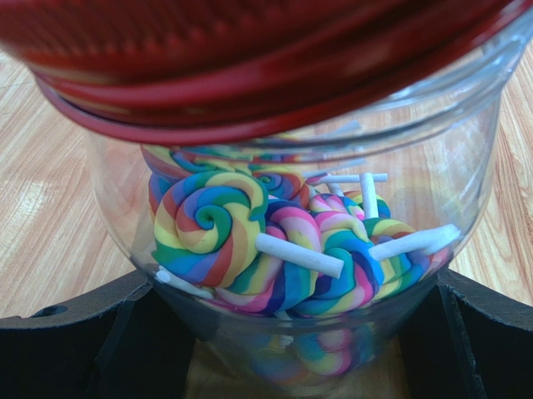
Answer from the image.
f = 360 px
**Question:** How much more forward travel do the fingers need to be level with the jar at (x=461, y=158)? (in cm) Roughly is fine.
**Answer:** Something like 6 cm.

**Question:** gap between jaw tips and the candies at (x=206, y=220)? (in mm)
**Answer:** Around 77 mm, I'd say.

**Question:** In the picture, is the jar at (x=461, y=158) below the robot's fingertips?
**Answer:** No.

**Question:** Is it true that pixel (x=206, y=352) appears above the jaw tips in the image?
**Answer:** No.

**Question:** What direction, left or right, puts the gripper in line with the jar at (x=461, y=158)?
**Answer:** Right, no doubt.

